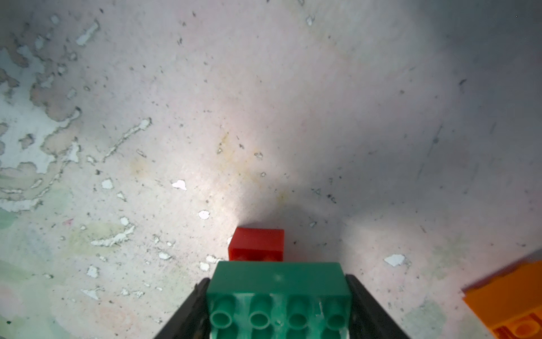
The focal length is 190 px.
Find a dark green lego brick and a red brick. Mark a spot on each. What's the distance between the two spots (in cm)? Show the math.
Dark green lego brick: pixel (279, 293), depth ≈ 7.6 cm
Red brick: pixel (257, 243), depth ≈ 11.2 cm
Offset in the image plane ≈ 1.3 cm
Depth offset = 11.2 - 7.6 = 3.6 cm
Total distance = √(offset in the image plane² + depth offset²) = √(1.3² + 3.6²) = 3.8 cm
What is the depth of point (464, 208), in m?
0.11
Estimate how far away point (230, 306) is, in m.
0.08
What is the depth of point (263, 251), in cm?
10.7
